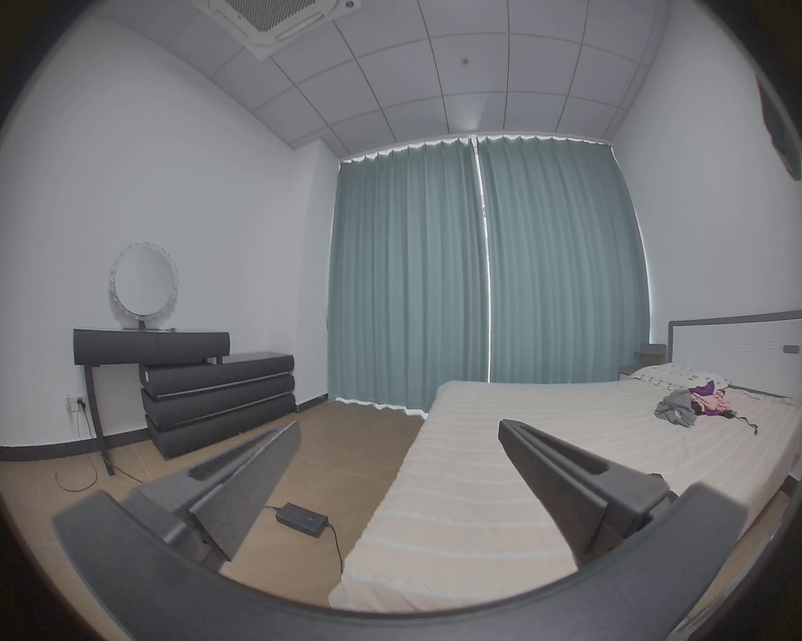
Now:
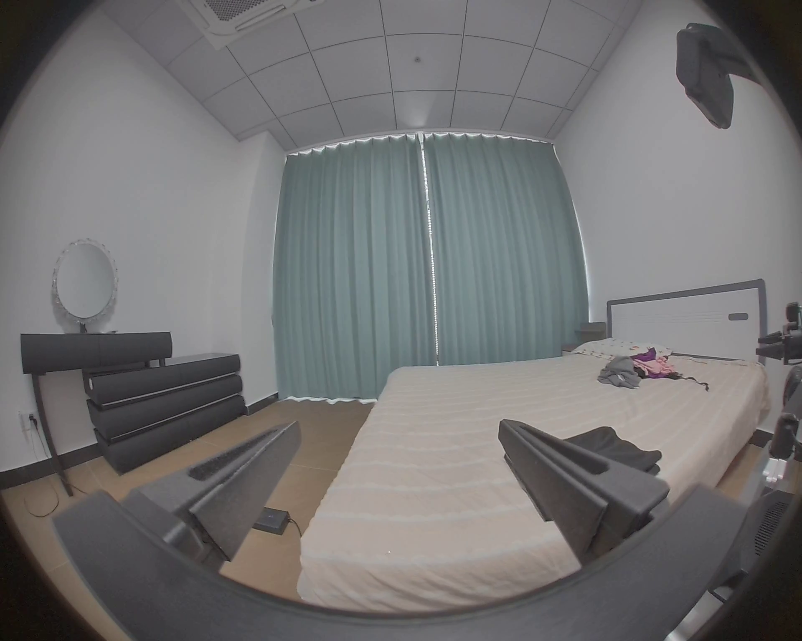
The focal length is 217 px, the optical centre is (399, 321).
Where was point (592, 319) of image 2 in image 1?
[652, 340]
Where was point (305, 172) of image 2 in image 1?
[360, 179]
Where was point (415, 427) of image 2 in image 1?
[465, 454]
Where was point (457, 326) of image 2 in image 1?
[511, 341]
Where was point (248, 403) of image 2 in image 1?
[298, 402]
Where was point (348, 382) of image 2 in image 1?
[397, 389]
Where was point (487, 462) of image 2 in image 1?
[534, 503]
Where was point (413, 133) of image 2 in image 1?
[466, 137]
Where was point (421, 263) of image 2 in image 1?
[477, 274]
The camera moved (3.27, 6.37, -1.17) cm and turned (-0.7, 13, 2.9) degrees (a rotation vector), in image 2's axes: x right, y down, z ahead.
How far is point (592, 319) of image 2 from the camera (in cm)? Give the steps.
In image 1: (652, 340)
Lens distortion: too large to triangulate
Depth by eye ≈ 180.0 cm
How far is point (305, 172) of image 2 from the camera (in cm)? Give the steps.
In image 1: (360, 179)
Lens distortion: too large to triangulate
Depth by eye ≈ 206.7 cm
